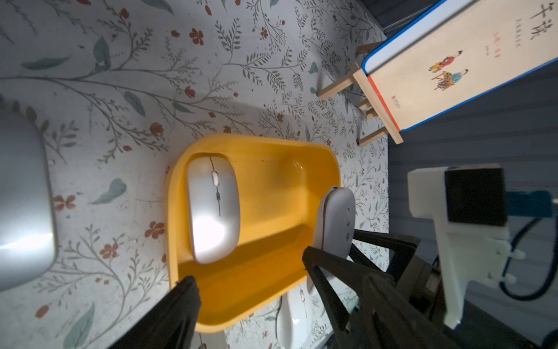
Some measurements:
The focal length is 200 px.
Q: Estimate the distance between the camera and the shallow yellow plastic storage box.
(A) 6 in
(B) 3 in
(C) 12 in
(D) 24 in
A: C
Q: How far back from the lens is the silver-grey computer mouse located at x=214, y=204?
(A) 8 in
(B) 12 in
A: A
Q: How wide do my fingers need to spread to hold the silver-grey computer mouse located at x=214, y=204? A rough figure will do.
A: 2 in
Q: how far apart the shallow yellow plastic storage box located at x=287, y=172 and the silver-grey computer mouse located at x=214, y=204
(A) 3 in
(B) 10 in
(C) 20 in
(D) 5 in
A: D
